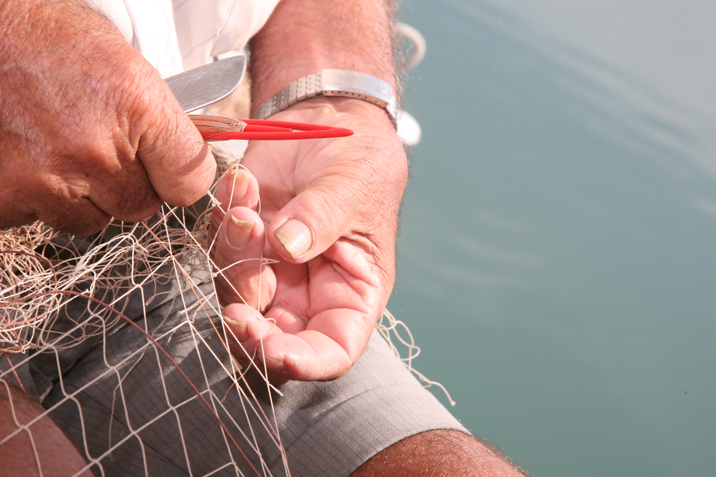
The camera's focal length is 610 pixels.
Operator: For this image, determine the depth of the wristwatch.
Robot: The wristwatch sits about 284 millimeters away.
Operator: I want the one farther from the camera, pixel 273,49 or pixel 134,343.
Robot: That's pixel 273,49.
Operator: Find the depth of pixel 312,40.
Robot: Roughly 311 millimeters from the viewpoint.
